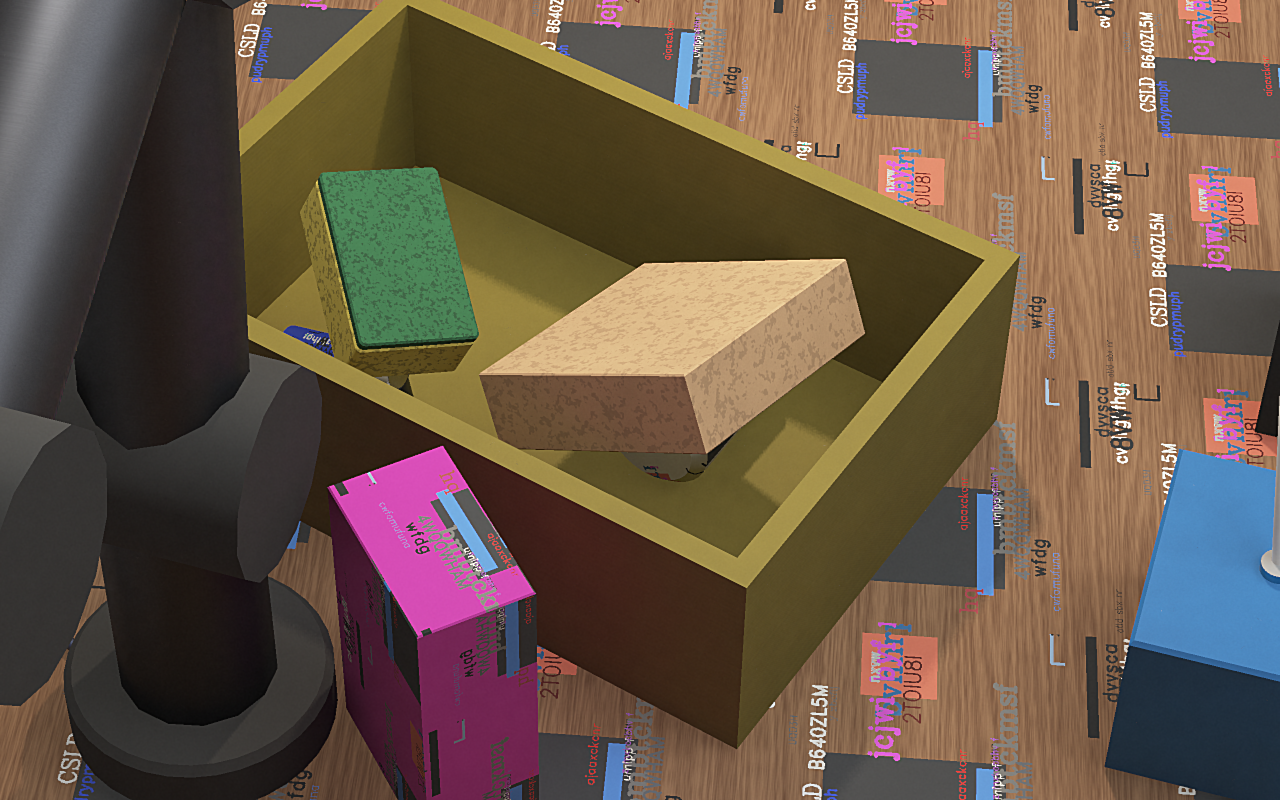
What's the range from the camera to the spot at pixel 23,523?
Options: 0.5 meters | 1.0 meters
1.0 meters
What distance is the sponge at pixel 389,271 from the camera at?
Options: 1.6 meters | 2.3 meters | 1.1 meters
1.6 meters
Depth estimate for the spot at pixel 391,401, please.
Options: 0.9 meters | 0.5 meters | 1.5 meters | 0.3 meters
1.5 meters
In the actual world, the sponge at pixel 389,271 is how far from the box at pixel 673,356?
Options: 0.2 meters | 0.4 meters | 0.8 meters
0.2 meters
Give me the range from the camera to the box at pixel 673,356.
Options: 1.5 meters | 0.8 meters
1.5 meters
How far from the camera would you say the spot at pixel 1216,733 is?
Options: 0.5 meters | 2.7 meters | 0.8 meters | 1.5 meters
1.5 meters
From where this photo was taken, how far away is the spot at pixel 316,496?
Options: 3.3 meters | 1.6 meters
1.6 meters
